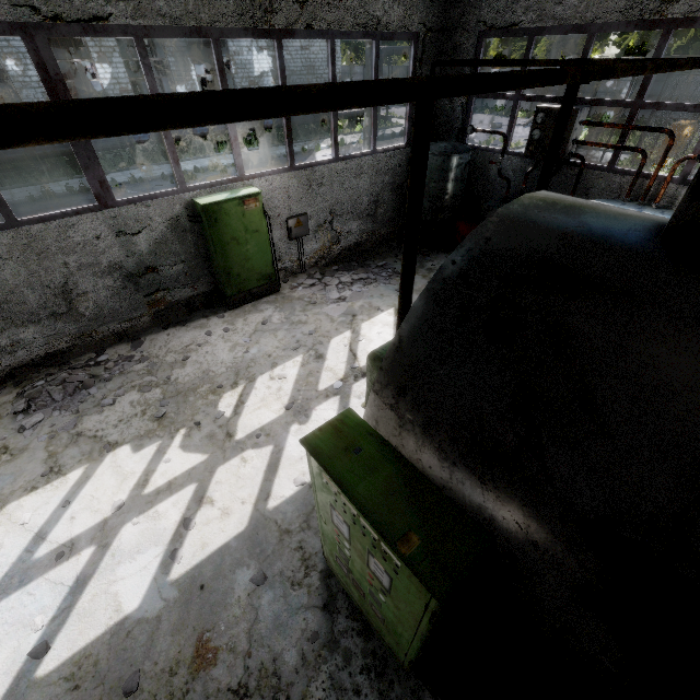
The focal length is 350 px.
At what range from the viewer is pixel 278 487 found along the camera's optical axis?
4.97 meters

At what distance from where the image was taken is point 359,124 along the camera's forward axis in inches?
1200

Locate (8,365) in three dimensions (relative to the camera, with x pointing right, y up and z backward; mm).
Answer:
(-6401, -297, -6555)

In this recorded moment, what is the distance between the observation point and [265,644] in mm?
3639

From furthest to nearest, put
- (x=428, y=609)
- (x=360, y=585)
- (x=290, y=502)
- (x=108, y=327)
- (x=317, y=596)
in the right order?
(x=108, y=327)
(x=290, y=502)
(x=317, y=596)
(x=360, y=585)
(x=428, y=609)

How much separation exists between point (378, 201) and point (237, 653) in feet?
34.3

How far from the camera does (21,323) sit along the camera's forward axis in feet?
20.9

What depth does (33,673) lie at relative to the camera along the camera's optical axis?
3498 mm

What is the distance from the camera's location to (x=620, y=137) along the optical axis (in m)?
7.40

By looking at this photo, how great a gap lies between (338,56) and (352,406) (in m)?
36.4

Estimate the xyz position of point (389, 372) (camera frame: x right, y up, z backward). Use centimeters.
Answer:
(32, -18, -277)

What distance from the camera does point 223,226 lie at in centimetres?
741

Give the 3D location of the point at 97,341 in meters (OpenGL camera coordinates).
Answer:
(-5.30, 0.17, -7.36)

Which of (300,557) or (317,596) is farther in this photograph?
(300,557)

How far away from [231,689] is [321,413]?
136 inches

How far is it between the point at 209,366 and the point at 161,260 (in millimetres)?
2560

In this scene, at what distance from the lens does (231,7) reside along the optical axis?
611 cm

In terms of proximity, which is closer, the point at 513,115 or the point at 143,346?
the point at 143,346

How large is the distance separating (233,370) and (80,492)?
293cm

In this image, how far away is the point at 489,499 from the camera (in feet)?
7.45

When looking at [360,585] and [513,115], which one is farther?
[513,115]

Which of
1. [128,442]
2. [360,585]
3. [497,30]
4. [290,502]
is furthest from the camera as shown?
[497,30]

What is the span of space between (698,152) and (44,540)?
1239 centimetres
